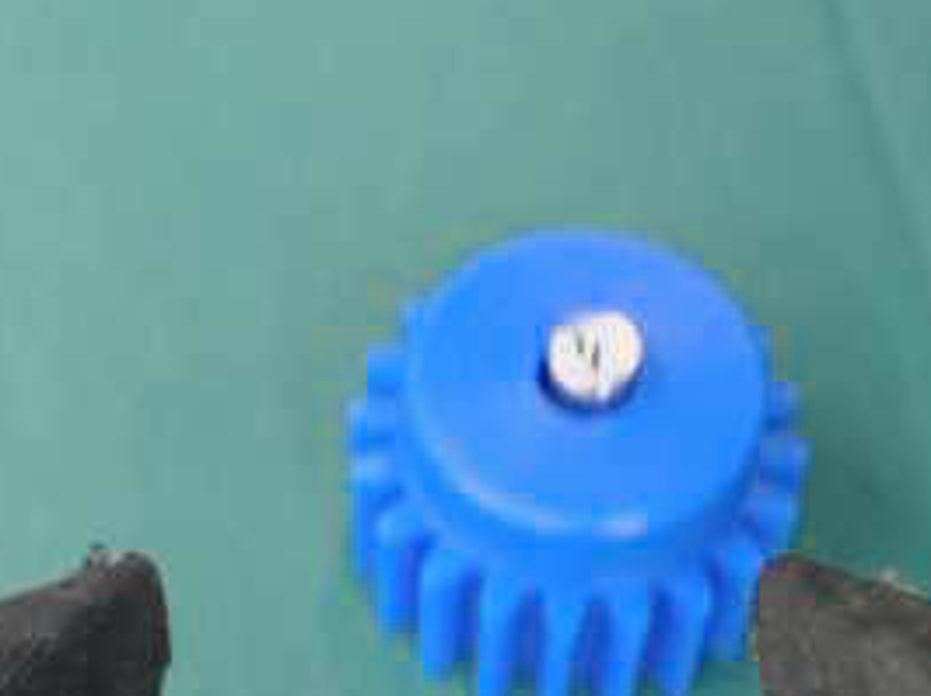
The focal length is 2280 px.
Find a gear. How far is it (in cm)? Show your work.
Position in the image: (575, 459)
Edge pixels: (565, 231), (590, 689)
Apparent size = √((590 - 565)² + (689 - 231)²) = 459 px
True size ≈ 6.5 cm
Distance from the camera = focal length × true size / apparent size = 2280 × 6.5 / 459 = 32.3 cm
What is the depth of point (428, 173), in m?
0.378
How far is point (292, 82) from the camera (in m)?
0.387
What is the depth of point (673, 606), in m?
0.309
